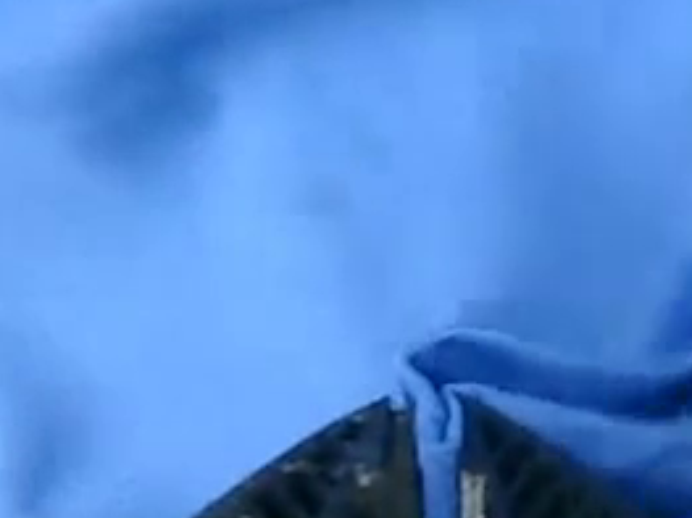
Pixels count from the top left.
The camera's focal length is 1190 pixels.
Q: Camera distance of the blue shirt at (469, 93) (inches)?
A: 5.1
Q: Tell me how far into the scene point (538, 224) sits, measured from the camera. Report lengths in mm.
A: 132
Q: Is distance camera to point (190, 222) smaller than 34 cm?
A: yes
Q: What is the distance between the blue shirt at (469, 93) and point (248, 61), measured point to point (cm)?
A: 2.4
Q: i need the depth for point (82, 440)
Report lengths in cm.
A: 14.8
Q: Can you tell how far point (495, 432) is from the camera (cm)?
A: 12.3
